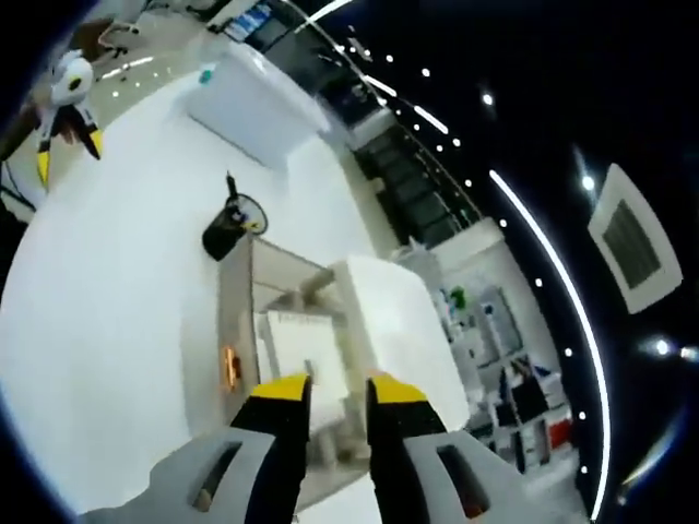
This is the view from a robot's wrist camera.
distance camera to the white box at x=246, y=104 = 1.5 feet
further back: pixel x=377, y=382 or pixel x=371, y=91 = pixel x=371, y=91
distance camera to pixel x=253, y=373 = 0.4 feet
